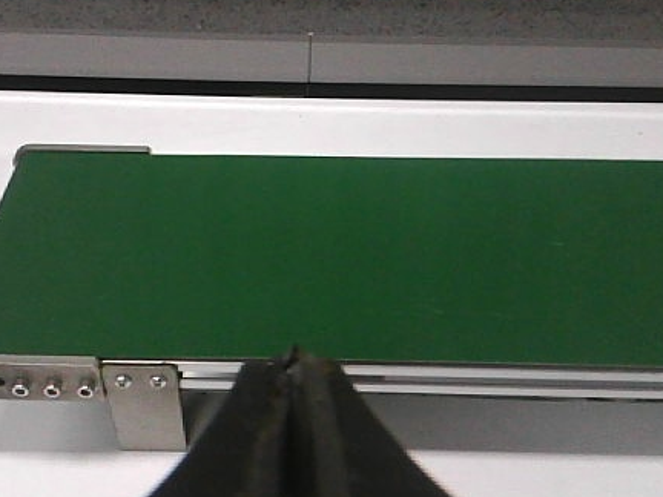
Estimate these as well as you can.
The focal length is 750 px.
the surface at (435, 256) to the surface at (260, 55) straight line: 11 inches
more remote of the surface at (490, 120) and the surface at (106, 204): the surface at (490, 120)
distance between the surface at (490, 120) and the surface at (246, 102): 8 inches
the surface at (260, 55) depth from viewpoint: 23 inches
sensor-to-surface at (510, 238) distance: 16 inches
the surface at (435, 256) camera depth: 15 inches
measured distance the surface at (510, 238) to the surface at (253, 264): 5 inches
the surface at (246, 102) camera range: 24 inches
